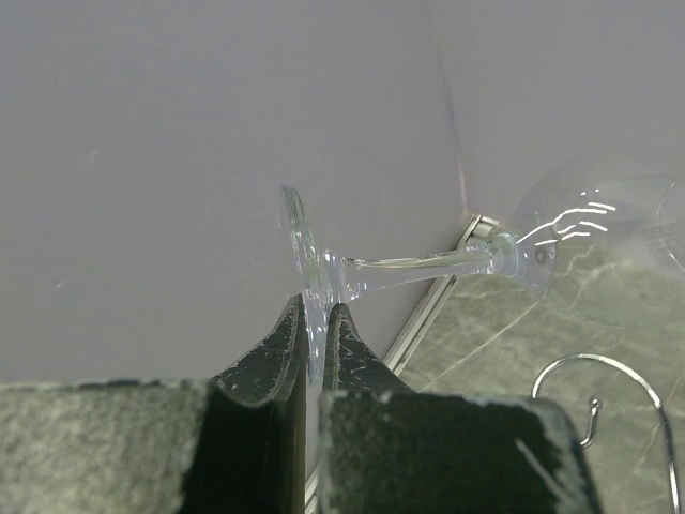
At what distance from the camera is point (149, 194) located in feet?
0.929

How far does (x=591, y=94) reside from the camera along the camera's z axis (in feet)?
1.352

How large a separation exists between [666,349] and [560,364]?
11.5 cm

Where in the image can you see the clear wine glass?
(428, 260)

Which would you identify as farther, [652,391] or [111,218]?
[652,391]

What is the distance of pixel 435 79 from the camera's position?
495 mm

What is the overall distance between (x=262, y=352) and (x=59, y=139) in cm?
21.9

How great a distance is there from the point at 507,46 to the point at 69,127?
40.4cm

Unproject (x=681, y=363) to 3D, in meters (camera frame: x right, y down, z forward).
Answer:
(0.386, 0.118, 0.471)

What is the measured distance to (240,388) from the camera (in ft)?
0.243

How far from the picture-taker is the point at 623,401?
0.470m

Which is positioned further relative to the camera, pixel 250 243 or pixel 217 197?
pixel 250 243

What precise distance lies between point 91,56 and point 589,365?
0.572 m

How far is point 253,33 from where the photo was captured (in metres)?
0.300

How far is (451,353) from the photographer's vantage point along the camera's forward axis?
1.880ft

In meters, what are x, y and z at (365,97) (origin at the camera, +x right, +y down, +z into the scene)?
(0.024, -0.159, 0.412)

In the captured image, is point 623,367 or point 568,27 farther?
point 623,367

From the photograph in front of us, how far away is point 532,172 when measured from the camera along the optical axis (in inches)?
21.39
